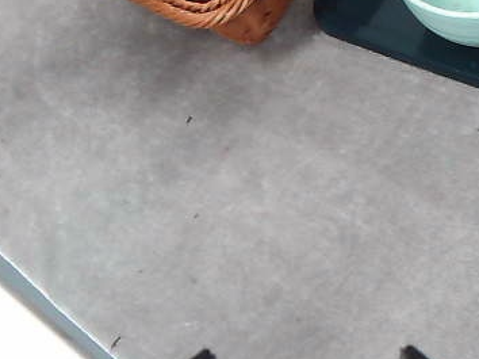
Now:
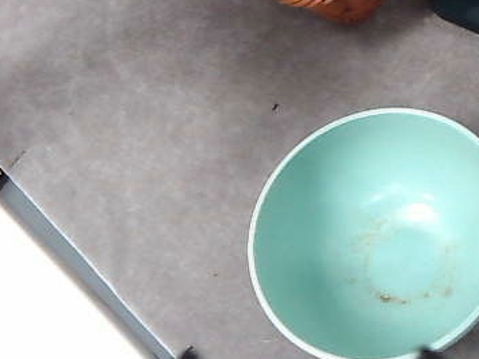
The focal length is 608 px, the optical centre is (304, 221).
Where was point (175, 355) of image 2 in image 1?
[104, 346]
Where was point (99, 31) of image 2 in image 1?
[27, 65]
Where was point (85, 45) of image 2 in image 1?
[14, 78]
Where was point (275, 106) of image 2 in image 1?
[189, 119]
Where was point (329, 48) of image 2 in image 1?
[234, 65]
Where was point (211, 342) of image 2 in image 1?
[137, 330]
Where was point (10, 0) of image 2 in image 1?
out of view
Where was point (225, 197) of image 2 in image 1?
[146, 202]
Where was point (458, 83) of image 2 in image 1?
[343, 88]
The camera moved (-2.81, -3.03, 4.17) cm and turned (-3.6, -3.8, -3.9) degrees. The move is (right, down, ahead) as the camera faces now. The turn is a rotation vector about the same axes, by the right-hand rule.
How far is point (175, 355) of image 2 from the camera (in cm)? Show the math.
Same point in image 1: (104, 346)
Lens distortion: small
Corrected for the turn = (104, 346) rotated by (3.6, 3.8, 3.9) degrees = (143, 293)
Parallax in y = 293 - 355 = -62 px
Pixels from centre = 293 - 221 = 72 px
Depth = (focal length · move down - pixels from centre · move ahead) / parallax = (608 · (-3.03) - 72 · 4.17) / (-62) = (-1842.24 - 300.24) / (-62) = -2142.48 / (-62) = 34.6 cm
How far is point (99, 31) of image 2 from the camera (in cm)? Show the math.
Same point in image 1: (27, 65)
Lens distortion: small
Corrected for the turn = (27, 65) rotated by (3.6, 3.8, 3.9) degrees = (82, 11)
Parallax in y = 11 - 31 = -20 px
Pixels from centre = 11 - 221 = -210 px
Depth = (focal length · move down - pixels from centre · move ahead) / parallax = (608 · (-3.03) - (-210) · 4.17) / (-20) = (-1842.24 - (-875.7)) / (-20) = -966.54 / (-20) = 48.3 cm
